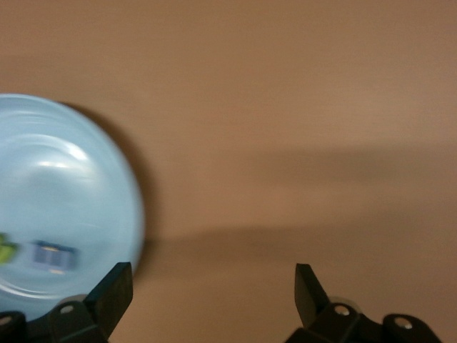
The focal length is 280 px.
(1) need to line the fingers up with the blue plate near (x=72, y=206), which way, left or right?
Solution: Left
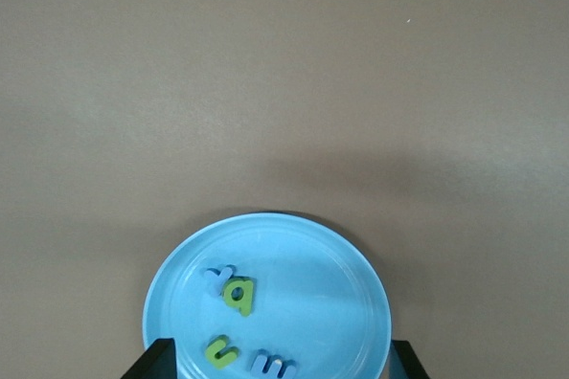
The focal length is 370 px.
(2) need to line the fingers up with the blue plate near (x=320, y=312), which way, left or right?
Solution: Right
